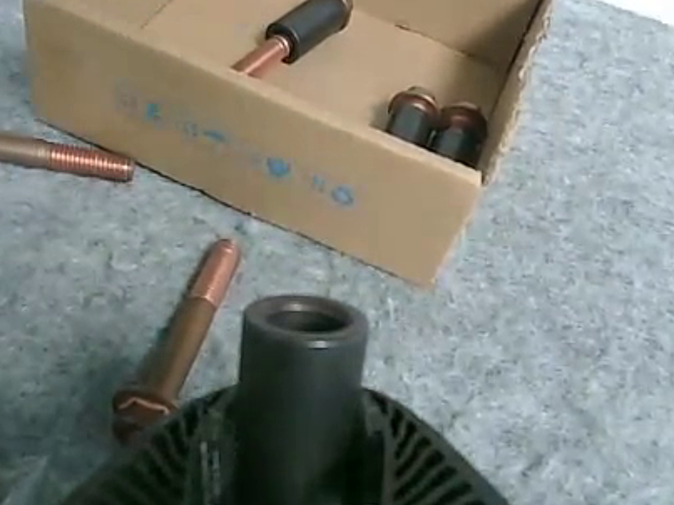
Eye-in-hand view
camera to the point at (330,194) longer than camera to the sleeve at (301,365)? Yes or no?
Yes.

Out of the point at (321,116) and the point at (226,428), which one is the farther away? Tell me briefly.
The farther one is the point at (321,116).

What's the straight distance from the sleeve at (301,365) over to the cardboard box at (281,173)? Measure in cm. Tell me briefly.
13.5 centimetres

Could you work out the distance between the loose bolt at (174,338) and the point at (330,194)? Measure in cm. Tell me briefly.
Roughly 6.7 centimetres in a straight line.

